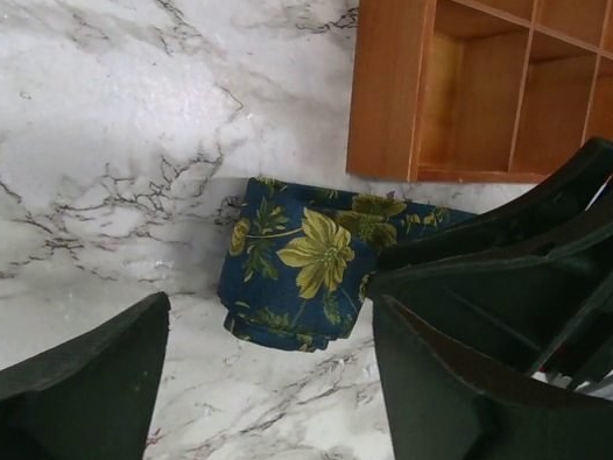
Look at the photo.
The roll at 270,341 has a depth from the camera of 0.21 metres.
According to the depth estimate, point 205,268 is 0.23 metres from the camera.
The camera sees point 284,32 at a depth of 0.23 metres.
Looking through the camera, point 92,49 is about 0.18 metres away.
